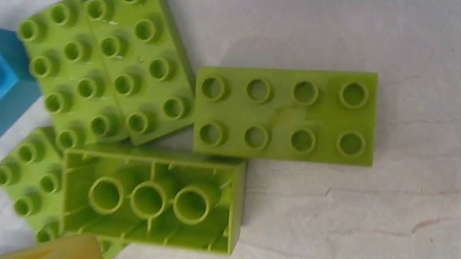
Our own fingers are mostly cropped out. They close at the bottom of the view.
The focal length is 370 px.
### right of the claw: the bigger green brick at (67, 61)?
no

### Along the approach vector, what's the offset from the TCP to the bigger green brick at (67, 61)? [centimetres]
7.3 cm

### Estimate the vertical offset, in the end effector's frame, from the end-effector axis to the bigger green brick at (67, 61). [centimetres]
2.6 cm up

